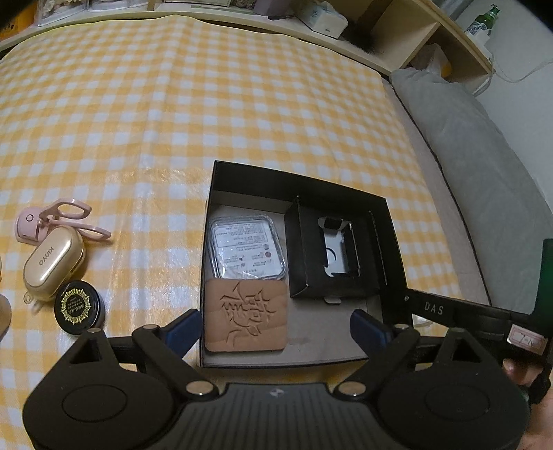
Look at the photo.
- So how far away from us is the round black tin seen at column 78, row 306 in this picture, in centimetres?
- About 16.7 cm from the camera.
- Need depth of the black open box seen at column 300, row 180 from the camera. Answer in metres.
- Close to 0.249 m.
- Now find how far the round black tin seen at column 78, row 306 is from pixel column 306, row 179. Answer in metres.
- roughly 0.244 m
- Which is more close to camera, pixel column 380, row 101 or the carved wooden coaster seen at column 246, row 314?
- That's the carved wooden coaster seen at column 246, row 314.
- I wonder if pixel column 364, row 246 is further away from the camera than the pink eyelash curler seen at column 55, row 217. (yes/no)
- Yes
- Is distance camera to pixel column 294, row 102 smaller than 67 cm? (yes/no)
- Yes
